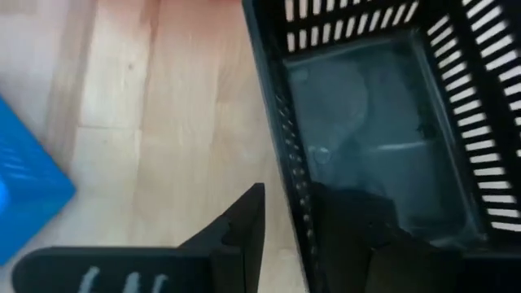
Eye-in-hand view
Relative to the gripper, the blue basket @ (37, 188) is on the left.
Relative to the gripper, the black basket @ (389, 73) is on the right.
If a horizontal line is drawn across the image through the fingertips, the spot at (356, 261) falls below it.
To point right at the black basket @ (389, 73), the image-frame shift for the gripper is up.
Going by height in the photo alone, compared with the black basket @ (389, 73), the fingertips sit lower.
